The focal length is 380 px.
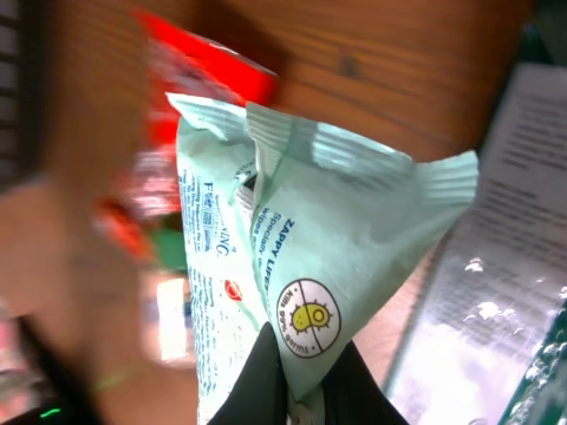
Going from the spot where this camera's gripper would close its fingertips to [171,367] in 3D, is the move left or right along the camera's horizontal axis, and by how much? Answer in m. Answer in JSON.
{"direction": "left", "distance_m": 0.106}

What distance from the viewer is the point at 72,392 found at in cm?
51.1

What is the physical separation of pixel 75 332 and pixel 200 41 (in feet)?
1.402

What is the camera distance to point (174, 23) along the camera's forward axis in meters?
0.295

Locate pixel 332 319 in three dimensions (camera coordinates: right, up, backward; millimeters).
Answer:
(9, -20, -70)

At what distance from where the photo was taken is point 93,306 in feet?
1.480

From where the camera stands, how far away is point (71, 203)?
17.99 inches

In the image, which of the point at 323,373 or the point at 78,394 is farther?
the point at 78,394

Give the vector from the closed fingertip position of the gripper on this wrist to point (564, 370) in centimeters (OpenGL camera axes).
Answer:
(10.7, -2.7, -5.0)

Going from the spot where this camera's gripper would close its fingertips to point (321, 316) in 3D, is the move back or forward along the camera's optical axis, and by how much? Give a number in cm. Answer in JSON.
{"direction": "back", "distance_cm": 2.5}

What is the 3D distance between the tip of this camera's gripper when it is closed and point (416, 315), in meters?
0.115

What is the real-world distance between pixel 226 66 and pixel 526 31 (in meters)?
0.155

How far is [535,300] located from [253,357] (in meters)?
0.131

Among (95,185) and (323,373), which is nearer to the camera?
(323,373)

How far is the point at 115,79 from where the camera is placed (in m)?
0.361

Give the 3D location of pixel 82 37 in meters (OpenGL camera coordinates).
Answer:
(-0.204, 0.178, -0.391)

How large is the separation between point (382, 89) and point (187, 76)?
0.419 feet

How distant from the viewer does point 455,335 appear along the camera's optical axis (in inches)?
6.85

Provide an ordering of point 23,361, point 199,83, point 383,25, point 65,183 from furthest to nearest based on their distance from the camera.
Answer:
1. point 23,361
2. point 65,183
3. point 199,83
4. point 383,25

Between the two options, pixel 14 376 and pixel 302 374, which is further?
pixel 14 376

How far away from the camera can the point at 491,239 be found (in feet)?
0.530

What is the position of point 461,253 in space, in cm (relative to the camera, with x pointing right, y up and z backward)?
(8.0, -1.8, -17.0)

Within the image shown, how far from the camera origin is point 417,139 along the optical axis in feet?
0.605

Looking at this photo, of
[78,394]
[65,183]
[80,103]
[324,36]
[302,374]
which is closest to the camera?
[302,374]

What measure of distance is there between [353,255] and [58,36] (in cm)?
48.5

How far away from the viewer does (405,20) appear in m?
0.181
